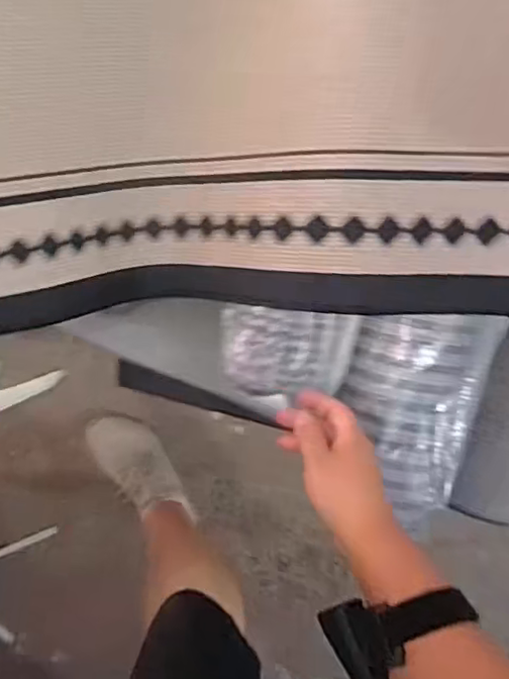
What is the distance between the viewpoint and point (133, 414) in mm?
1034

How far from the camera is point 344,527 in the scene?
1.601ft

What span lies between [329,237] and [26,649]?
0.988m

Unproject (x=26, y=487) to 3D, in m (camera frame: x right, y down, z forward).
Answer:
(-0.422, 0.267, 1.090)

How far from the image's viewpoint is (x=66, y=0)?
51.9 centimetres

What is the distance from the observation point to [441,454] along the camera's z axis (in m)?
0.665

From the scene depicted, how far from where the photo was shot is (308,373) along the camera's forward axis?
0.642 metres

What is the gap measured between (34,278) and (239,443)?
61.2cm

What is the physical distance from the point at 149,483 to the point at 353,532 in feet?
1.835

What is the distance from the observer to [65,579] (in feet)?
3.775

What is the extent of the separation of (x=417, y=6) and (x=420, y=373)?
1.099ft

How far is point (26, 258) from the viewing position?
1.851 ft

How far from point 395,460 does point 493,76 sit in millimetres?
361

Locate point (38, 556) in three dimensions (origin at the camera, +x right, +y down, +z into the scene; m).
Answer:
(-0.410, 0.400, 1.129)

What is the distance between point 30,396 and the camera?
1.021 metres

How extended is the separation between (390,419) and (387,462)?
4.2 cm

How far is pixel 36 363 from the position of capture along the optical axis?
1.004 metres

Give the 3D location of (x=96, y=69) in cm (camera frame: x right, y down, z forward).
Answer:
(-15.3, -25.9, 55.5)
